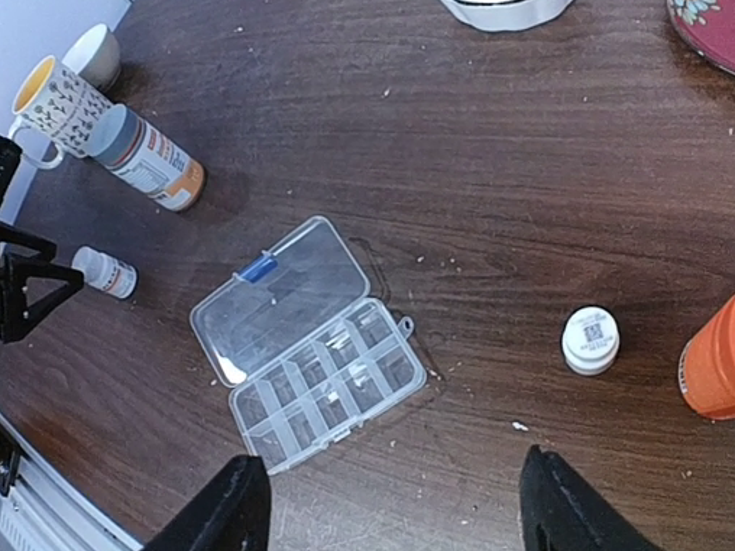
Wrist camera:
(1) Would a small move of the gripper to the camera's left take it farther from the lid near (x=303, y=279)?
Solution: no
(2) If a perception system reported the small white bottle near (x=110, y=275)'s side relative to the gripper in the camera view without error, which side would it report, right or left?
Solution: left
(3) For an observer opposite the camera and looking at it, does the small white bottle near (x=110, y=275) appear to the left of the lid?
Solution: no
